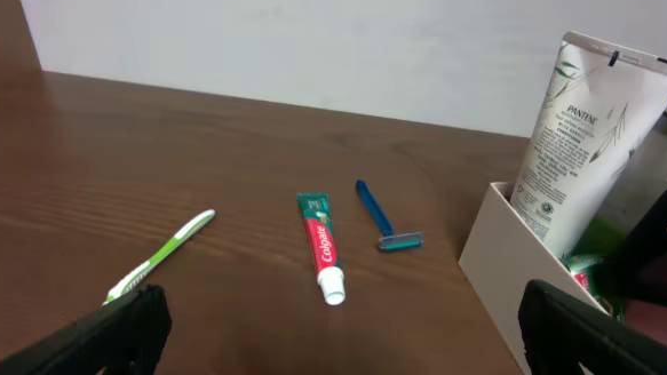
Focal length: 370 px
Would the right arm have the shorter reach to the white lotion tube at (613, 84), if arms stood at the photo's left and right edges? Yes.
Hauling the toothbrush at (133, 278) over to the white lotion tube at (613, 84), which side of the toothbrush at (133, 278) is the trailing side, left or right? Left.
